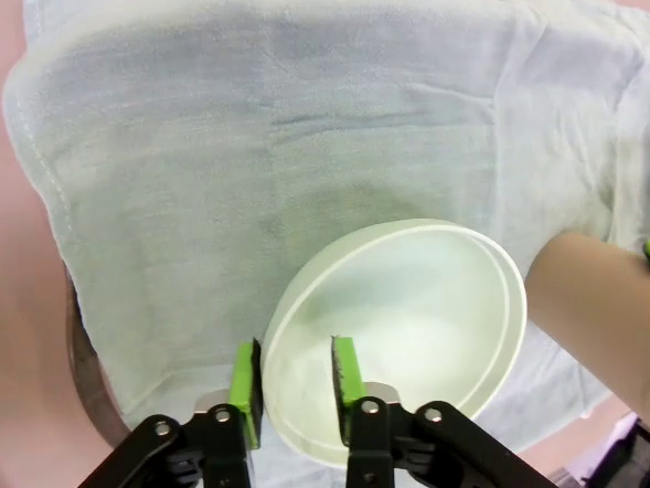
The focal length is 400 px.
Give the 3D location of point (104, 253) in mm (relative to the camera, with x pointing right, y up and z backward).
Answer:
(-92, -4, -149)

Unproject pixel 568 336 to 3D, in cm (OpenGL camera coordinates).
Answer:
(14.0, -5.2, -19.7)

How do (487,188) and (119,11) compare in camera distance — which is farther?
(487,188)

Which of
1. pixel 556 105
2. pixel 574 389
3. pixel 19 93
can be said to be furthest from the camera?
pixel 574 389

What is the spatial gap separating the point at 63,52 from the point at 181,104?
58mm

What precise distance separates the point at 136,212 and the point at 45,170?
46 mm

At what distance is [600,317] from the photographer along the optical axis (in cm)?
17.1

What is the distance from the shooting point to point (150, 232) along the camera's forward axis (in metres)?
0.154

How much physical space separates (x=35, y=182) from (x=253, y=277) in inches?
4.13

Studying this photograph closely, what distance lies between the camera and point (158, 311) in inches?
6.45

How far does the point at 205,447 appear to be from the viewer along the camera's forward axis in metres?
0.089

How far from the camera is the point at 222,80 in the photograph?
146 millimetres

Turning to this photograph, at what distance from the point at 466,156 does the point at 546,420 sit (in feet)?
0.759

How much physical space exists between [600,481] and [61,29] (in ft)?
8.109

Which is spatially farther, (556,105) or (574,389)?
(574,389)

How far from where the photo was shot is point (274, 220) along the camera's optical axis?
0.167 m

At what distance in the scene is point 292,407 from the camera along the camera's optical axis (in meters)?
0.153

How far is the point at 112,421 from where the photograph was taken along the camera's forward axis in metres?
0.149

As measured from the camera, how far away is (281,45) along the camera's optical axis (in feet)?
0.457

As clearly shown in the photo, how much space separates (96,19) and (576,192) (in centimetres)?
27.3

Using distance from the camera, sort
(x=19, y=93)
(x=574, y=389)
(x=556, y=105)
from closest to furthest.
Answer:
1. (x=19, y=93)
2. (x=556, y=105)
3. (x=574, y=389)

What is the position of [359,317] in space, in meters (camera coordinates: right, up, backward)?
(0.015, -0.033, -0.176)

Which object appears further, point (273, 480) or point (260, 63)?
point (273, 480)
